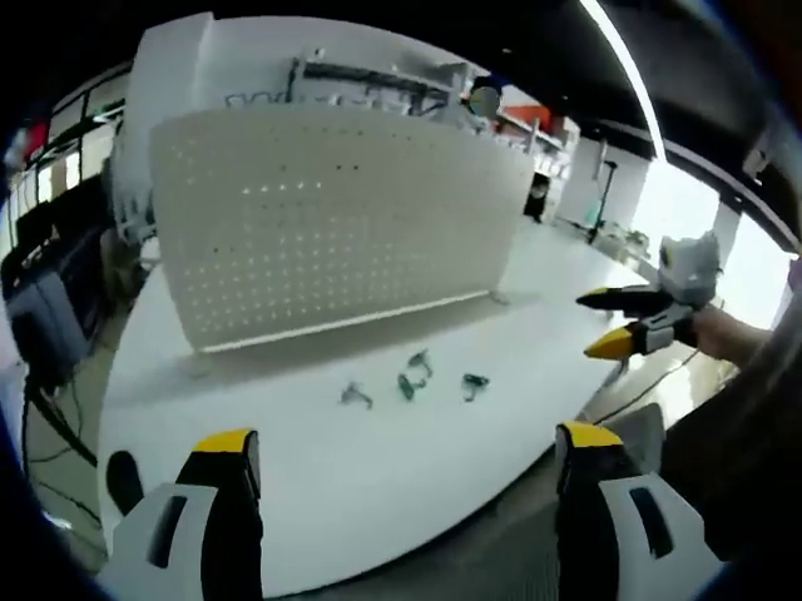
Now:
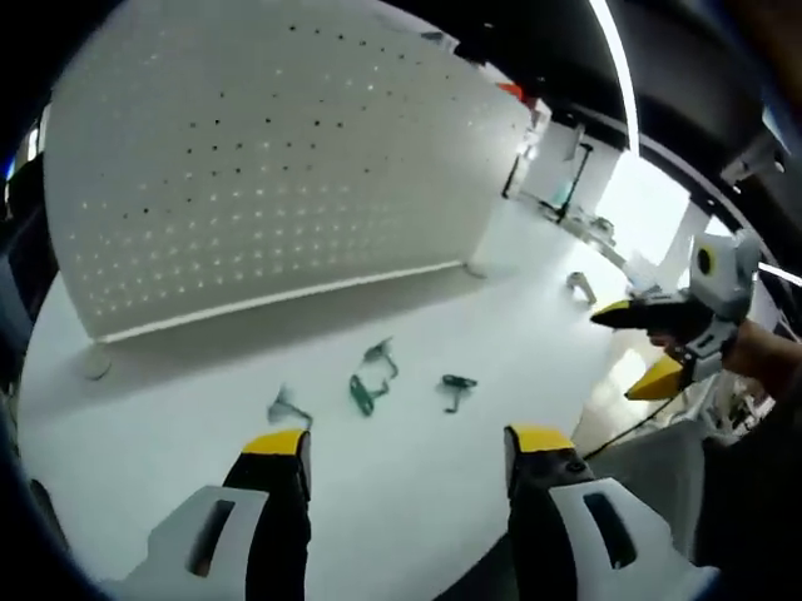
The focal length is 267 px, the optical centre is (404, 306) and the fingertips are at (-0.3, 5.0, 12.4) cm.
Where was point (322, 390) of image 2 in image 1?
[379, 383]
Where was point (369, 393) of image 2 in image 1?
[412, 386]
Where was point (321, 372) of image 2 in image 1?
[378, 372]
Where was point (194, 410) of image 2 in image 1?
[283, 396]
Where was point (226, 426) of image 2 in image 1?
[304, 409]
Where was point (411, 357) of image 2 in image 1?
[443, 362]
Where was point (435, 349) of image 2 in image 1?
[464, 358]
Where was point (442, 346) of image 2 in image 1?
[467, 355]
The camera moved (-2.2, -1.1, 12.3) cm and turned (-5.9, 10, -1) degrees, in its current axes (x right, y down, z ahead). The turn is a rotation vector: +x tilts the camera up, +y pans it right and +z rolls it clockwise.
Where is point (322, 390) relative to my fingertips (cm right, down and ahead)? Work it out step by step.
Match in image 1: (379, 383)
Lens distortion: small
Corrected for the turn = (379, 383) rotated by (5.9, -10, 1) degrees = (331, 355)
Shift in y = 355 − 390 = -35 px
Pixels from centre = 355 − 306 = 49 px
Depth = (focal length × move down − pixels from centre × move ahead) / shift = (267 × (-1.1) − 49 × 12.3) / (-35) = (-293.7 − 602.7) / (-35) = -896.4 / (-35) = 25.6 cm
Right of the camera ≈ -8.4 cm
Down from the camera ≈ 8.6 cm
Offset = (right, down, depth) − fingertips = (-8.4, 8.6, 25.6) − (-0.3, 5.0, 12.4) = (-8.1, 3.6, 13.2) cm
Is that point where the fingertips would close? no
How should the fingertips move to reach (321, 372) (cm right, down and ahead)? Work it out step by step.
Match in image 1: (378, 372)
Lens distortion: small
Corrected for the turn = (378, 372) rotated by (5.9, -10, 1) degrees = (330, 344)
Shift in y = 344 − 372 = -28 px
Pixels from centre = 344 − 306 = 38 px
Depth = (focal length × move down − pixels from centre × move ahead) / shift = (267 × (-1.1) − 38 × 12.3) / (-28) = (-293.7 − 467.4) / (-28) = -761.1 / (-28) = 27.2 cm
Right of the camera ≈ -9.0 cm
Down from the camera ≈ 7.2 cm
Offset = (right, down, depth) − fingertips = (-9.0, 7.2, 27.2) − (-0.3, 5.0, 12.4) = (-8.7, 2.2, 14.8) cm
Is that point where the fingertips would close? no
